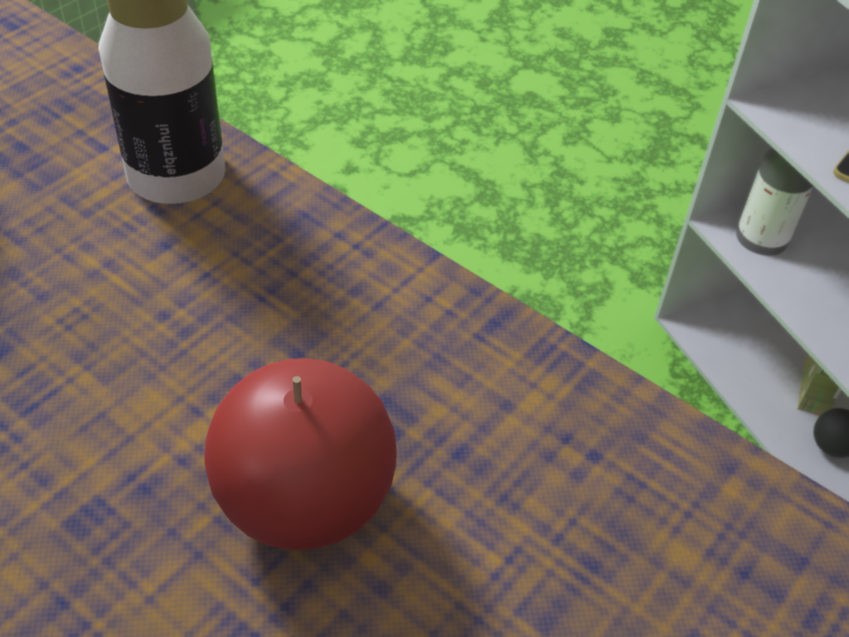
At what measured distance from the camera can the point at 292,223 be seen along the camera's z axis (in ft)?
1.491

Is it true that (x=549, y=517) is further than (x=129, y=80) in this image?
No

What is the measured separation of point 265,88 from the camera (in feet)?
6.180

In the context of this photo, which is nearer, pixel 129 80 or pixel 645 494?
pixel 645 494

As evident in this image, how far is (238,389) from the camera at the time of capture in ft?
1.091

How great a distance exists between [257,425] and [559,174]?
1.499 metres

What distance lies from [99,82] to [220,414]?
9.93 inches

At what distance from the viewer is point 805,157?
3.917 ft

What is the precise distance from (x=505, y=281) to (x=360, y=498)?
1.286m

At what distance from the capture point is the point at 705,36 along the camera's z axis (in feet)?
6.757

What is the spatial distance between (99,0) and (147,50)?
1534 mm

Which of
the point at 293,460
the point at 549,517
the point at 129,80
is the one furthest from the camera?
the point at 129,80

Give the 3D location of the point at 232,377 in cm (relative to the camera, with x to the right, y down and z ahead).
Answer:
(-7.2, 2.2, 39.8)

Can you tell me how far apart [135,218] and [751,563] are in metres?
0.281

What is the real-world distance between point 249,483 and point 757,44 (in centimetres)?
105.9

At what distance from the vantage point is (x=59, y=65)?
521 millimetres

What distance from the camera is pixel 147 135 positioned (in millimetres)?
431

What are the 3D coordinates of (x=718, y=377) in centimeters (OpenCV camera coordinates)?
(41.1, 8.3, 148.3)

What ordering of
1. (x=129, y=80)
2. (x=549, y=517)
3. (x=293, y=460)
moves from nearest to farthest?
(x=293, y=460) < (x=549, y=517) < (x=129, y=80)

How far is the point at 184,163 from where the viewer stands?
1.460 ft

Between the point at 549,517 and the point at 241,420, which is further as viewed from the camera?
the point at 549,517

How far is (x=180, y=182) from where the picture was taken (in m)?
0.451

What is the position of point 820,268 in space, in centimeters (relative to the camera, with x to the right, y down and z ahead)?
(50.7, -6.4, 135.7)
